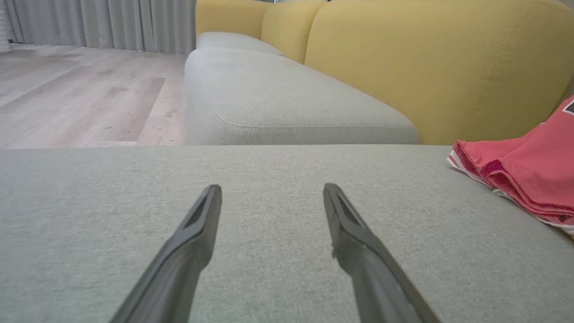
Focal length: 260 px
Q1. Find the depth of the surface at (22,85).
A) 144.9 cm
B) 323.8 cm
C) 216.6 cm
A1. A

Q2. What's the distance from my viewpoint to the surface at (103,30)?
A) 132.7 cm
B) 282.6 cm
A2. B

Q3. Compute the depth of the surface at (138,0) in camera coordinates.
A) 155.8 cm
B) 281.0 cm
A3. B

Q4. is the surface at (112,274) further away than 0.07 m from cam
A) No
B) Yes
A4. B

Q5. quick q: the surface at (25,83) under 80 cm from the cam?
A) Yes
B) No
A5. B

